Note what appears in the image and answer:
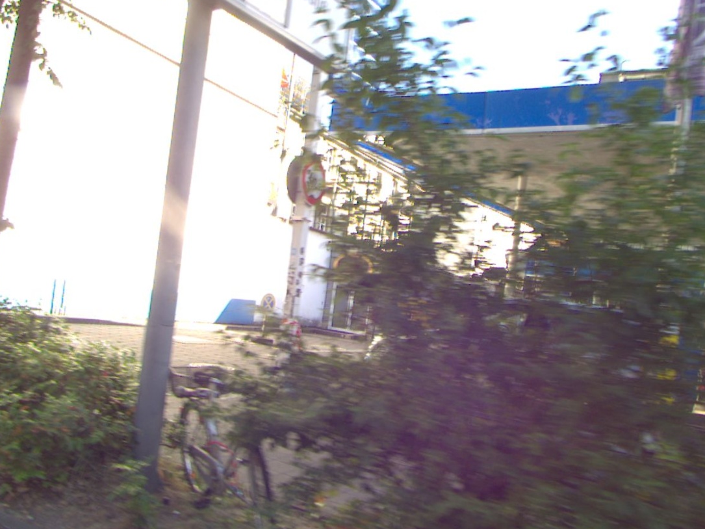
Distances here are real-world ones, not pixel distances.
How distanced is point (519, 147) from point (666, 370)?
3.22 feet

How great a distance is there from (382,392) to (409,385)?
33cm

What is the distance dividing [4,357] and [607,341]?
3.94 metres

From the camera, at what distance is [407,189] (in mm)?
3011

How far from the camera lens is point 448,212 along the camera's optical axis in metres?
3.43

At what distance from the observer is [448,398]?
2.67 m

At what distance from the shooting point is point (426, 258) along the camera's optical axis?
9.58ft

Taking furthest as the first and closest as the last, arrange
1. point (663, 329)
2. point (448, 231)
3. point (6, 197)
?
point (6, 197)
point (448, 231)
point (663, 329)

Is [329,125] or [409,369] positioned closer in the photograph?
[409,369]

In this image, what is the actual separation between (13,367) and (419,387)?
3303mm

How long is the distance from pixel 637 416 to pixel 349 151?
1.78m

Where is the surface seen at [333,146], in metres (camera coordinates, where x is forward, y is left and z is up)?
(3.05, 0.09, 0.53)

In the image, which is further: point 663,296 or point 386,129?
point 386,129

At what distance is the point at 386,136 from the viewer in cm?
315

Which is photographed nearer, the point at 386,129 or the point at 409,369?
the point at 409,369

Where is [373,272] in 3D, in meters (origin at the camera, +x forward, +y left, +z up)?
(3.10, -0.10, -0.04)

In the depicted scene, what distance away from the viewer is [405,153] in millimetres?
3139

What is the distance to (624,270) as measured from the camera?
97.3 inches

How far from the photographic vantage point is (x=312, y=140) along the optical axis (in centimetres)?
299

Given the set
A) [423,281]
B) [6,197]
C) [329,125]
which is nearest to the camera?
[423,281]

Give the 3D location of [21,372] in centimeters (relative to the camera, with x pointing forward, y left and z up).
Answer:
(422, 224, -70)

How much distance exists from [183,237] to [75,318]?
14058 mm

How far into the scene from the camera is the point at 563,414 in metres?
2.56
